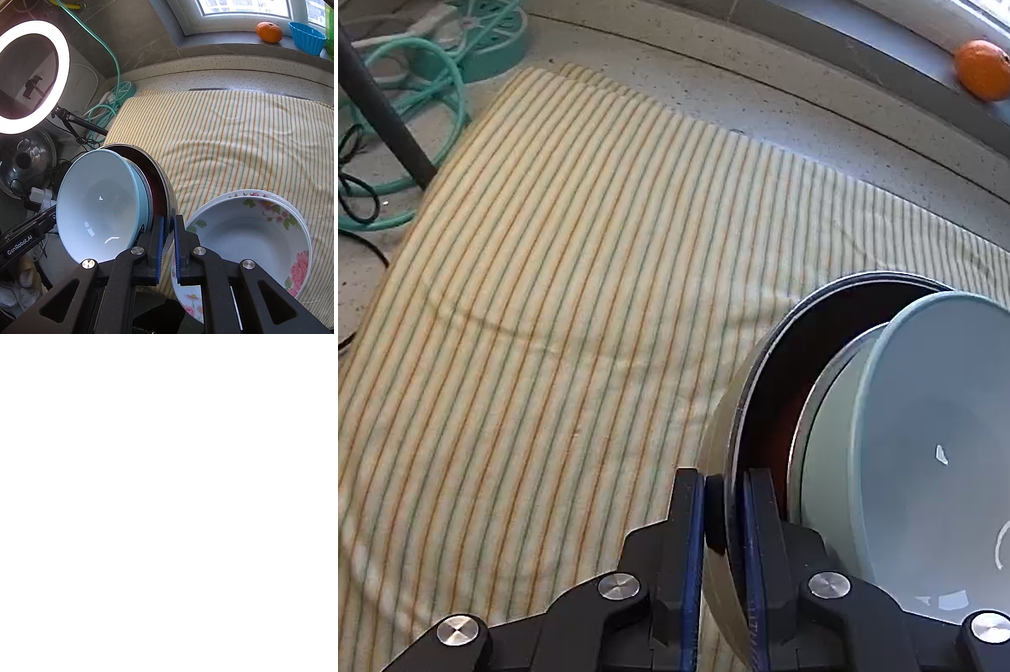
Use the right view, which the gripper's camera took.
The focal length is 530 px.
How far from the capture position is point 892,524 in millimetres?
120

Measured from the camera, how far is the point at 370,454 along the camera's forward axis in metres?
0.22

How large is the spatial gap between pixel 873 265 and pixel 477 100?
341 millimetres

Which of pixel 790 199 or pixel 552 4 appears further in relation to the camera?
pixel 552 4

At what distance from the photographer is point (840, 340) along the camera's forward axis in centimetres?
14.5

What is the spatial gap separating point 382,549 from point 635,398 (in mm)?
151

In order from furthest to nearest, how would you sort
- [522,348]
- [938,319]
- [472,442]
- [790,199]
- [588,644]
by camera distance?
[790,199]
[522,348]
[472,442]
[938,319]
[588,644]

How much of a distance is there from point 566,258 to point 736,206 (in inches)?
4.91

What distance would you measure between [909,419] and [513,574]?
18.5 cm

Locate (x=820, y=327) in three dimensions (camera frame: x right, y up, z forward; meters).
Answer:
(0.040, 0.002, 0.140)

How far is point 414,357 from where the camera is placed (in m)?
0.25

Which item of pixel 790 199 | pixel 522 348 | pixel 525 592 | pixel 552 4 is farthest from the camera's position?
pixel 552 4

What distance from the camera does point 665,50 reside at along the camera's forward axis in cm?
47.9

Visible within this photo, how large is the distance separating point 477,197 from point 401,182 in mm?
82

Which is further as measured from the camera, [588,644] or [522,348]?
[522,348]

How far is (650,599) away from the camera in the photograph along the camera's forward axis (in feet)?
0.25

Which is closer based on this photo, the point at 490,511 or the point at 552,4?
the point at 490,511

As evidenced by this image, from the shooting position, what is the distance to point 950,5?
1.515 feet

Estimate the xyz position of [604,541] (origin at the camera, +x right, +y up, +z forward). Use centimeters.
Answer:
(-3.5, -9.6, 23.4)

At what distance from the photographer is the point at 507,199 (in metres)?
0.30

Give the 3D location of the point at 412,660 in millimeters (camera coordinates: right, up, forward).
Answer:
(-39, -47, 59)

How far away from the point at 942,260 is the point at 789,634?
39.6cm

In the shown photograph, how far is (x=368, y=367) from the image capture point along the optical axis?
9.36 inches
